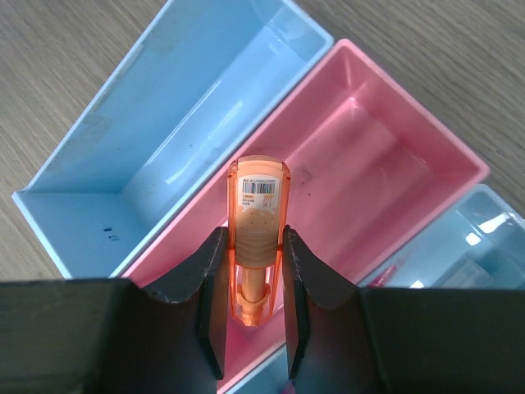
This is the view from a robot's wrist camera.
Prompt: you're the gripper. is the pink tray at 378,167 less than 4.9 cm from your fingertips?
[1] Yes [2] No
Response: [2] No

Prompt: With a tolerance of 2 cm, is the gripper pointed at the inner light blue tray at 214,63?
[1] No [2] Yes
Response: [1] No

Prompt: If the gripper moves 30 cm in the direction it points, is it still short of the inner light blue tray at 214,63, or not?
[1] Yes [2] No
Response: [2] No

